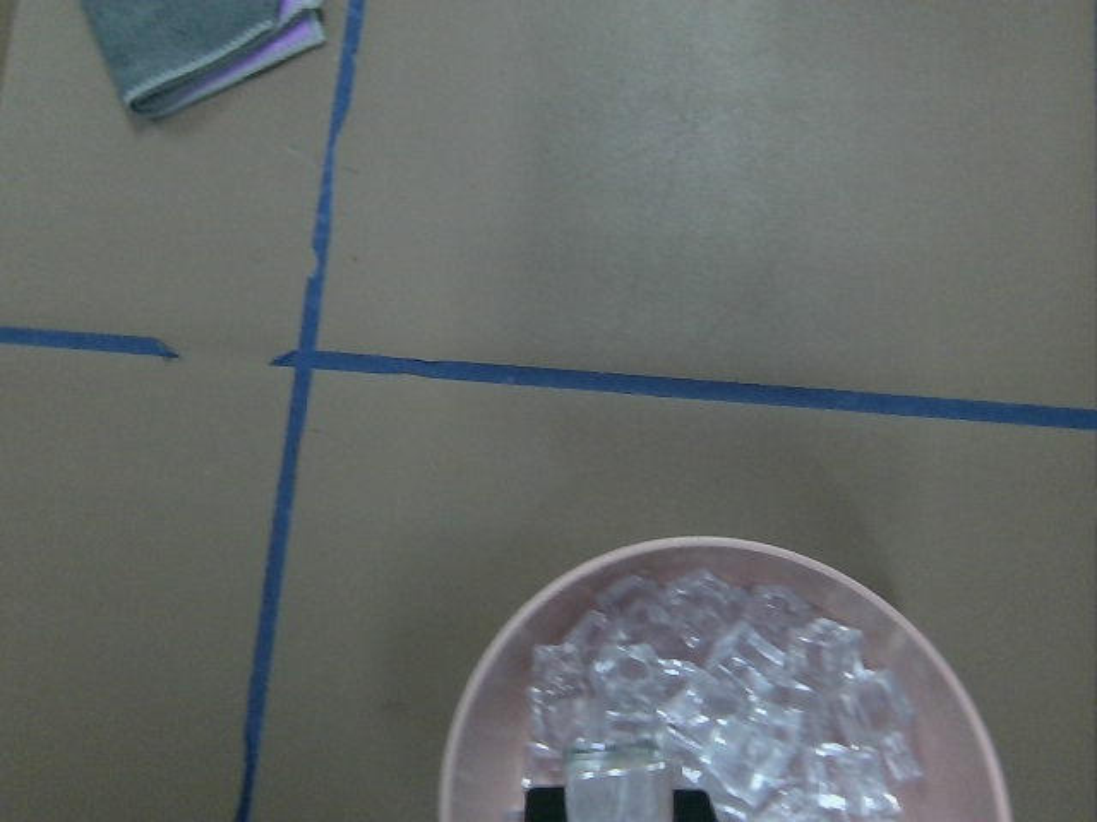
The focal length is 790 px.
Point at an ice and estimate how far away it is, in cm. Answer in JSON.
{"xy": [825, 649], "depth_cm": 32.8}
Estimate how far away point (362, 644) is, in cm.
40.4
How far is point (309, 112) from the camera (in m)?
0.45
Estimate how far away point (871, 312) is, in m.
0.40
